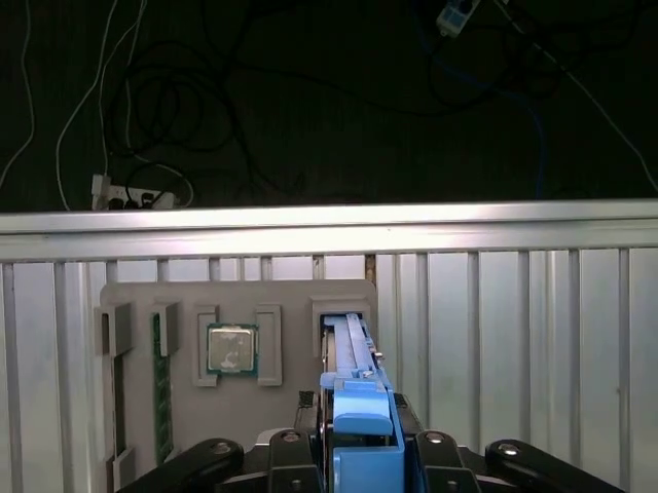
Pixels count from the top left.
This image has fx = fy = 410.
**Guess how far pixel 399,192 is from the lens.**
In camera coordinates, pixel 399,192 has a depth of 114.1 cm.

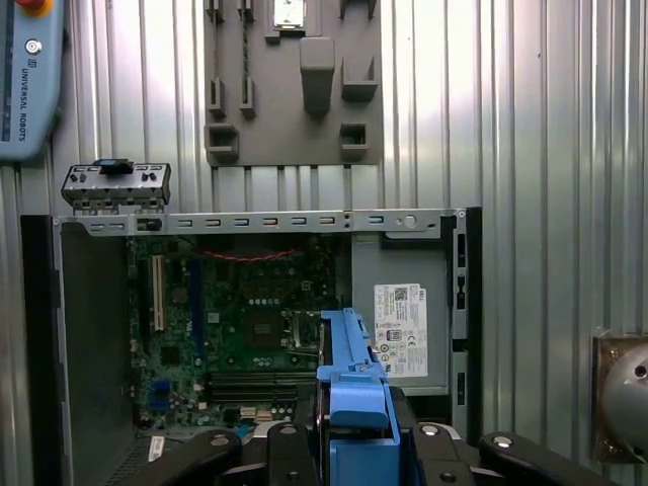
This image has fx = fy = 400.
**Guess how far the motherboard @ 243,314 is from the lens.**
In camera coordinates, the motherboard @ 243,314 has a depth of 46.7 cm.

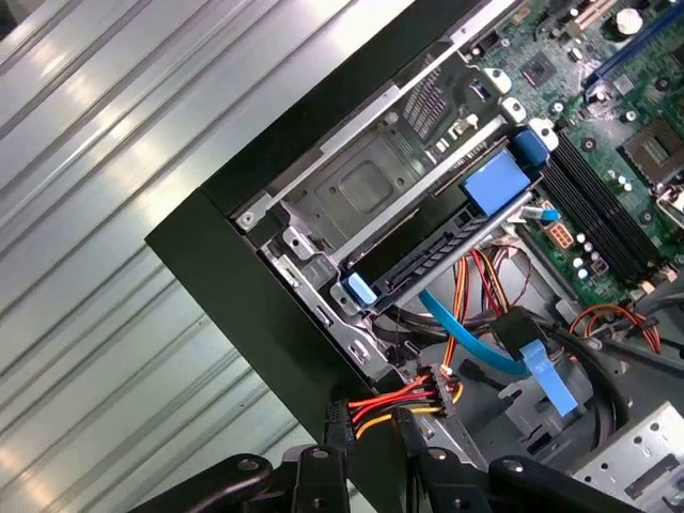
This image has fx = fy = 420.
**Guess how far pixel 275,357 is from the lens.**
In camera coordinates, pixel 275,357 has a depth of 19.2 cm.

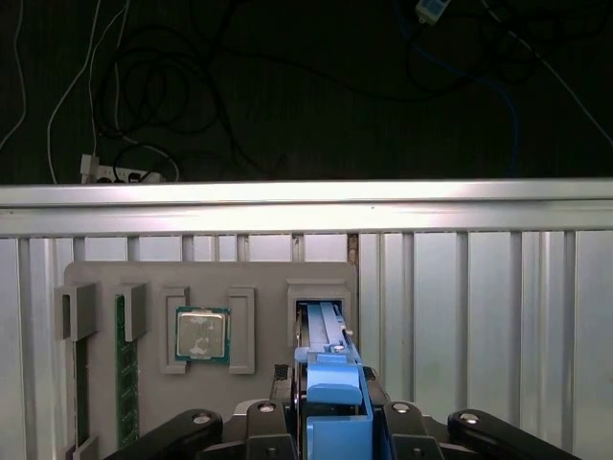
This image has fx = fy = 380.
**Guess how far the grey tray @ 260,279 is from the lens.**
In camera coordinates, the grey tray @ 260,279 has a depth of 26.6 cm.

